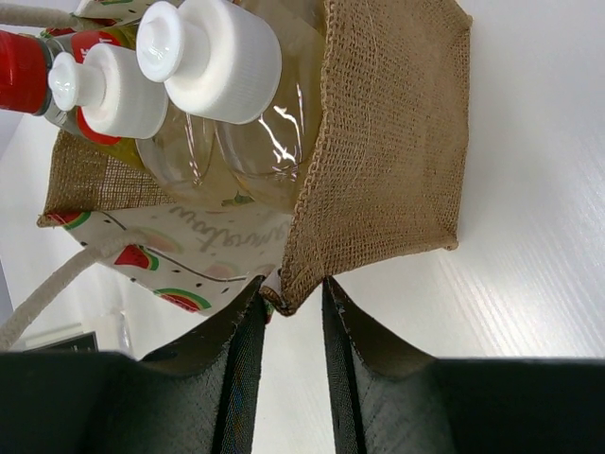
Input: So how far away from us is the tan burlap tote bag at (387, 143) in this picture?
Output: 14.4 cm
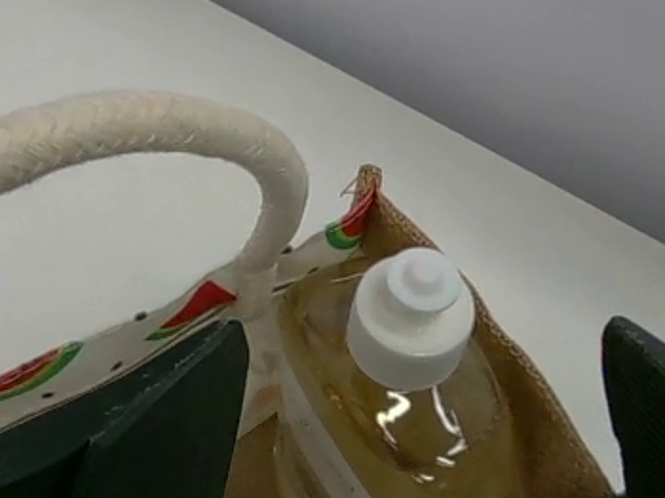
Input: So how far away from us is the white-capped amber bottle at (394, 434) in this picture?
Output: 20.0 cm
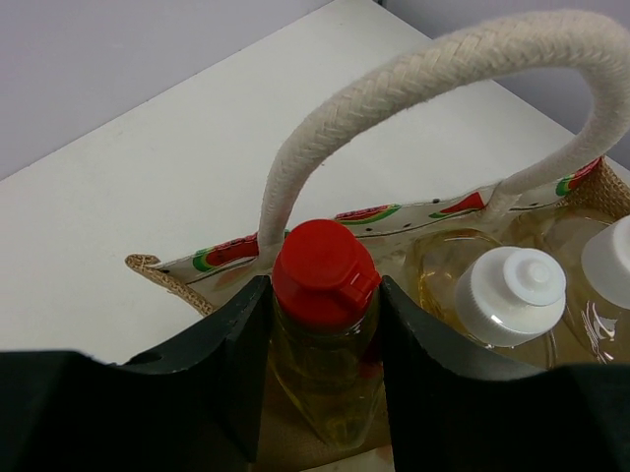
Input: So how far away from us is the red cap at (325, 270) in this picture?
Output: 10.7 cm
